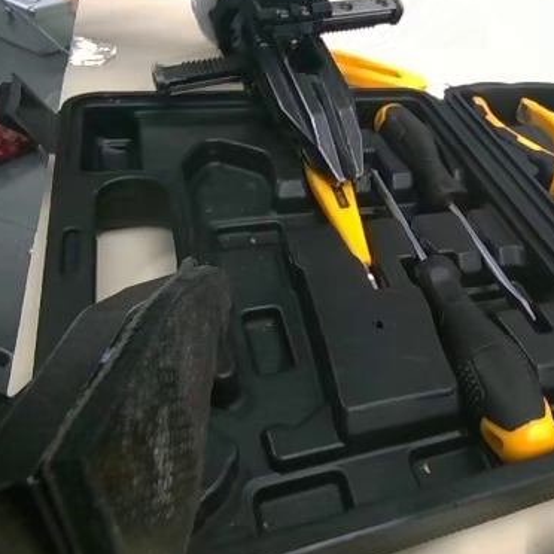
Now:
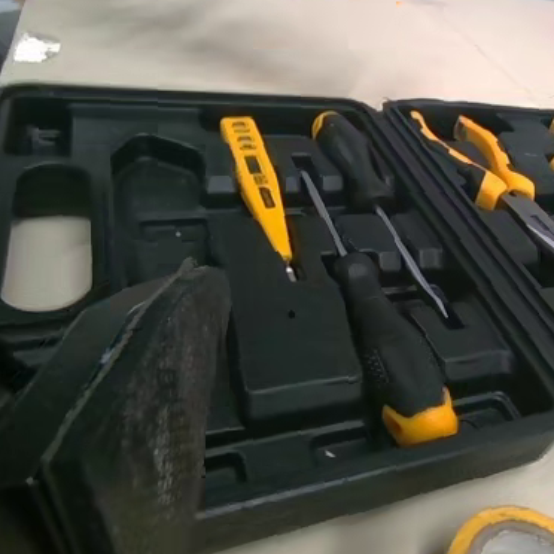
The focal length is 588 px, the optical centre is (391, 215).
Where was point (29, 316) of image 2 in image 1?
hidden
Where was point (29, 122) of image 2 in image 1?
[99, 133]
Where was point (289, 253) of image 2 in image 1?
[368, 259]
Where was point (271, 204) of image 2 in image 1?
[345, 204]
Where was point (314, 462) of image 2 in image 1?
[417, 481]
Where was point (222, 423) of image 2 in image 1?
[323, 441]
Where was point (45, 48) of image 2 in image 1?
[102, 52]
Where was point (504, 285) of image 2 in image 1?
out of view
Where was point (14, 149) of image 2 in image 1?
[88, 163]
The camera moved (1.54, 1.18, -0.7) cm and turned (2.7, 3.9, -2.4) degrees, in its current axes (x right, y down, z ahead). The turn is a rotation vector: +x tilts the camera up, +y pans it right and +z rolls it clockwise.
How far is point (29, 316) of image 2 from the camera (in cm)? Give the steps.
Match in image 1: hidden, so can't triangulate
Depth by eye ≈ 17.3 cm
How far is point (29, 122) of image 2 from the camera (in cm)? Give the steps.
Match in image 1: (99, 133)
Lens distortion: small
With the camera's turn undone = (99, 133) rotated by (-2.7, -3.9, 2.4) degrees = (53, 145)
Shift in x = 53 − 29 = 24 px
Pixels from centre = 53 − 391 = -338 px
Depth = (focal length × move right − pixels from centre × move ahead) / shift = (588 × 1.54 − (-338) × (-0.7)) / 24 = (905.52 − 236.6) / 24 = 668.92 / 24 = 27.9 cm
